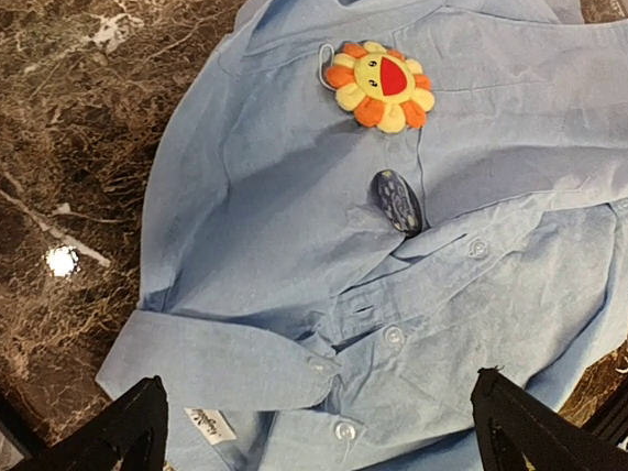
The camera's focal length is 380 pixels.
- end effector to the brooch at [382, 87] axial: 0.167 m.
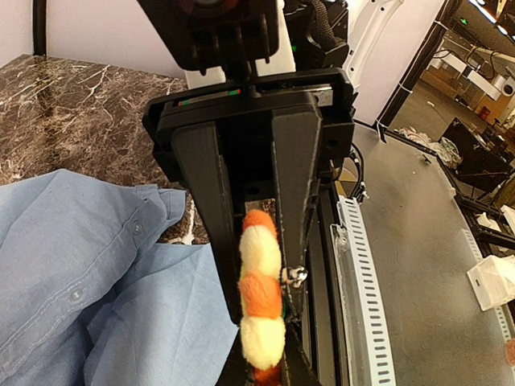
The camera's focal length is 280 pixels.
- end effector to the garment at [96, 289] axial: 0.061 m.
